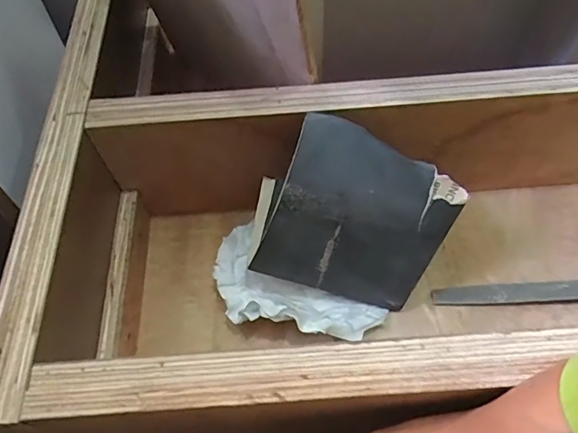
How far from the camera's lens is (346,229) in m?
0.417

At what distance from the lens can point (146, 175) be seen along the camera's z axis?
0.497m

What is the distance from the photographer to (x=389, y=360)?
314 millimetres

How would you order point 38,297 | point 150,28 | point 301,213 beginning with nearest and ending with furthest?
point 38,297
point 301,213
point 150,28

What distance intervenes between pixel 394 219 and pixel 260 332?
17.7 cm

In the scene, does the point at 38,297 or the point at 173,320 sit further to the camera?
the point at 173,320

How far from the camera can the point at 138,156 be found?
0.468m

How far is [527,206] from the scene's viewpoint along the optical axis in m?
0.542

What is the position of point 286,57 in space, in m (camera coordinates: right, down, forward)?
(-0.002, -0.144, 0.434)

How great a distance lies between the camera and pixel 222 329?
48.5 centimetres

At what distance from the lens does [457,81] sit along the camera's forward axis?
427 mm

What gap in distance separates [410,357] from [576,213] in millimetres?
335

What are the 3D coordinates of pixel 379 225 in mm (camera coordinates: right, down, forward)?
(79, 8, 415)

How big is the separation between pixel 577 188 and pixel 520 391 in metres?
0.357

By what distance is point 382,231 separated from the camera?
41.9 centimetres

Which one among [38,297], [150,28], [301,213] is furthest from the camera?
[150,28]

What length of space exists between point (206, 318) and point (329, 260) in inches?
5.76

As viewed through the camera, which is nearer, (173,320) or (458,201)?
(458,201)

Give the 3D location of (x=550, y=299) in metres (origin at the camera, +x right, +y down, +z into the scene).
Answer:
(0.257, 0.081, 0.473)

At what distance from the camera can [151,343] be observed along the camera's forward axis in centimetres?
48.3

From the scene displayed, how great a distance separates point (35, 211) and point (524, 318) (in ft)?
1.495

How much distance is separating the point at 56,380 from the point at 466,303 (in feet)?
1.206

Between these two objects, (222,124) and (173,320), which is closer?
(222,124)
